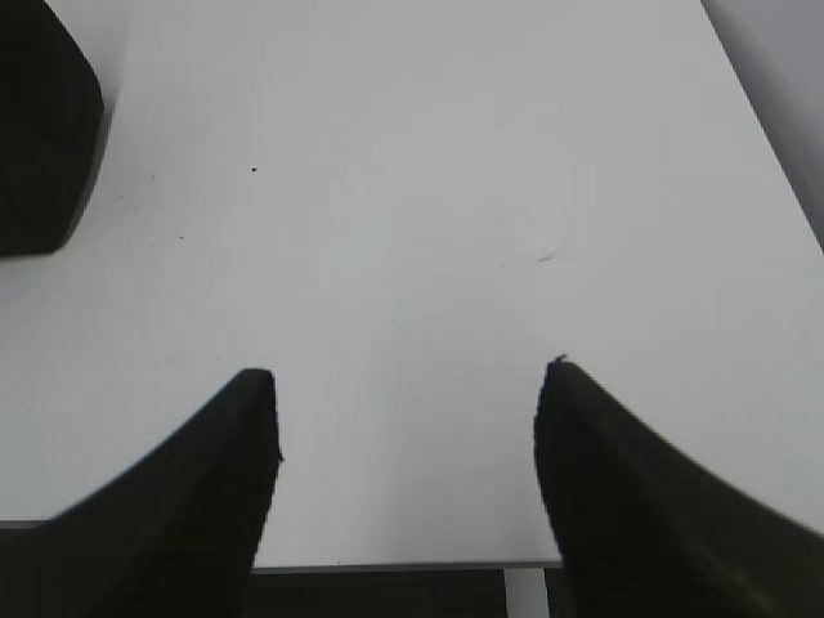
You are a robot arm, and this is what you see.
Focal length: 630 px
Along the camera's viewing axis, the bag at column 39, row 129 is 0.398 metres out.
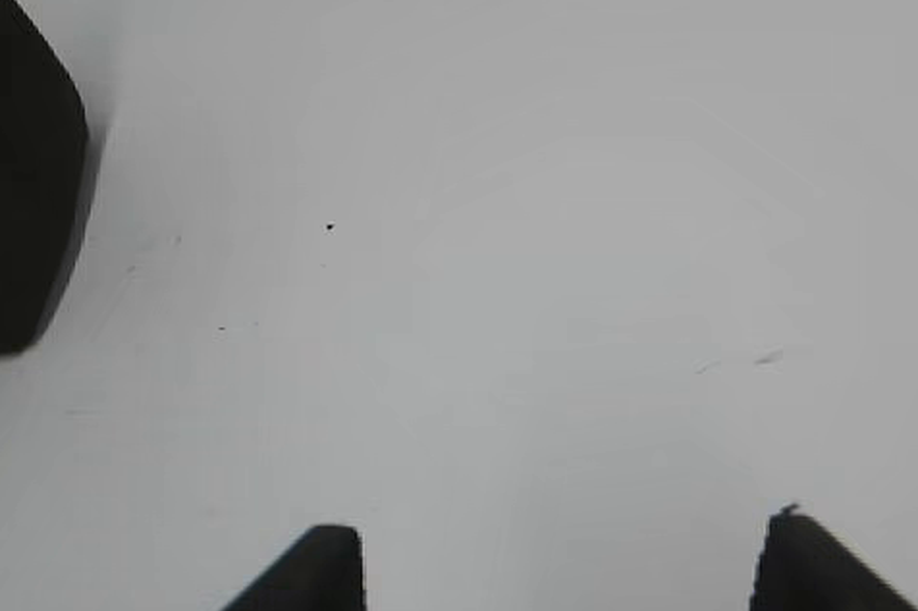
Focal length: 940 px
Along the camera's viewing axis, the bag at column 10, row 164 is 0.404 metres out.
